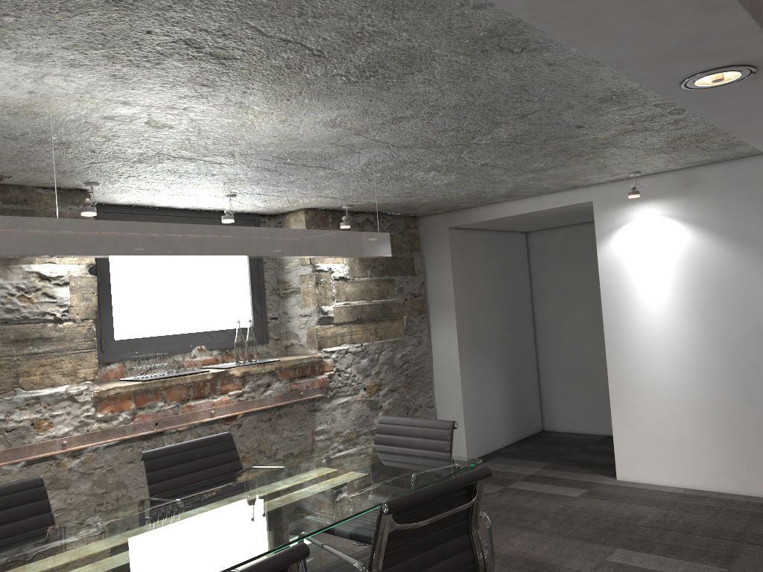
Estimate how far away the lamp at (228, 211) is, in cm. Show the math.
Edges: (230, 193), (227, 224)
Real size ≈ 19.4 cm
Size in pixels = √((230 - 227)² + (224 - 193)²) = 31 px
Focal length ≈ 660 px
Distance = focal length × real size / size in pixels = 660 × 19.4 / 31 = 413.0 cm
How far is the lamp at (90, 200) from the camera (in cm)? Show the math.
Edges: (91, 181), (88, 217)
Real size ≈ 18.7 cm
Size in pixels = √((91 - 88)² + (217 - 181)²) = 36 px
Distance = focal length × real size / size in pixels = 660 × 18.7 / 36 = 342.8 cm
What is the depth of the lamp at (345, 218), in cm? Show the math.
Edges: (345, 205), (345, 230)
Real size ≈ 18.4 cm
Size in pixels = 230 - 205 = 25 px
Distance = focal length × real size / size in pixels = 660 × 18.4 / 25 = 485.8 cm
